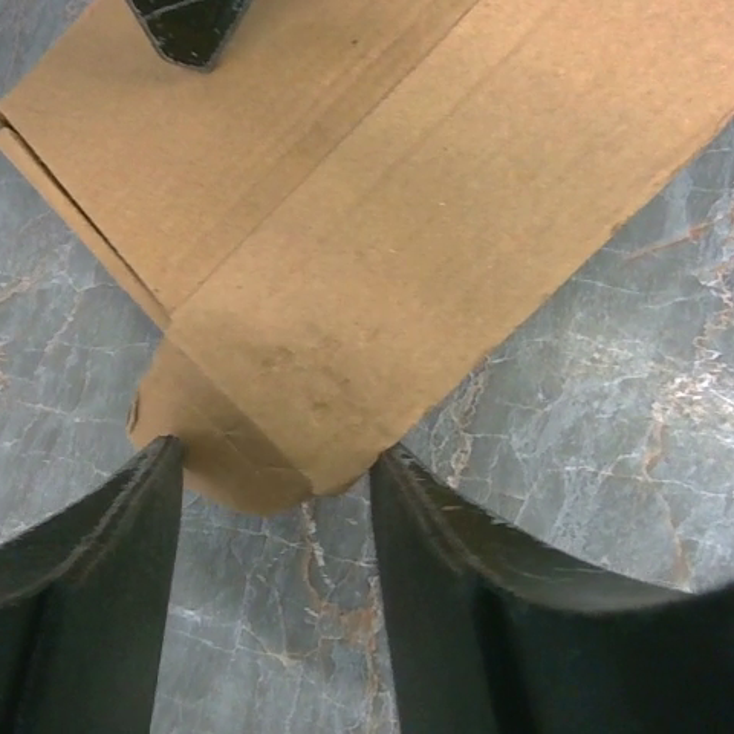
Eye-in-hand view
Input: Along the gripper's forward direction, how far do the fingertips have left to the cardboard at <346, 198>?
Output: 3.6 centimeters in the pointing direction.
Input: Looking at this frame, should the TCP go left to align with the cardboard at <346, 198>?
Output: no
